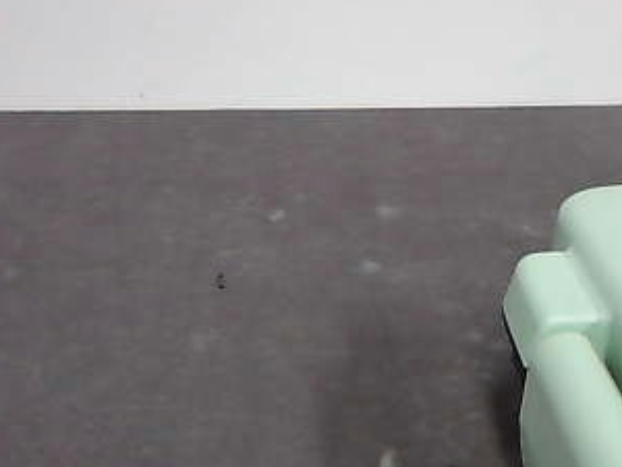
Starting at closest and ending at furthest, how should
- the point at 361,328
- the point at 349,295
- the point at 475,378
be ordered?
the point at 475,378
the point at 361,328
the point at 349,295

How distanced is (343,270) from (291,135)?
210mm

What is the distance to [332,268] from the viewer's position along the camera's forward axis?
482 millimetres

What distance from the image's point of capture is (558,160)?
2.035ft

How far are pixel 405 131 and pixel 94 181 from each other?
21.8cm

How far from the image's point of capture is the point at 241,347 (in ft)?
1.359

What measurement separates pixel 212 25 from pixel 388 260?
287 millimetres

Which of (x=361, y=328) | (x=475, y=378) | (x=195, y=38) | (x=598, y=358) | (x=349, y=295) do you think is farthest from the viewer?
(x=195, y=38)

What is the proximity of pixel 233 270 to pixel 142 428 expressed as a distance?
0.131m

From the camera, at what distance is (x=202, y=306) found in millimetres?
448

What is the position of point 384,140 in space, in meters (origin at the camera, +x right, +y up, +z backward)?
(0.051, 0.065, -0.657)

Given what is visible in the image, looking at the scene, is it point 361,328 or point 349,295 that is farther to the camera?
point 349,295

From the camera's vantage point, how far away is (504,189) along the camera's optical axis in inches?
22.65

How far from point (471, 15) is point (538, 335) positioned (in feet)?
1.518

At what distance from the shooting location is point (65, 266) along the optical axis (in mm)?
489

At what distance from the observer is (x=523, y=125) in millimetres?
684

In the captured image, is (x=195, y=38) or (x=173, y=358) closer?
(x=173, y=358)

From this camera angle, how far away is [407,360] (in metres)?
0.402

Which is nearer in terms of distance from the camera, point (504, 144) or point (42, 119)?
point (504, 144)

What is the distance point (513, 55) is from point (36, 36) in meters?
0.344

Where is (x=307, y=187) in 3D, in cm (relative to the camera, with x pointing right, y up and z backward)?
(-0.2, 2.8, -58.2)

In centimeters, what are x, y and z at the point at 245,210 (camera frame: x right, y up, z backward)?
(-3.7, 1.3, -54.9)

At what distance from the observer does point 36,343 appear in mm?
422
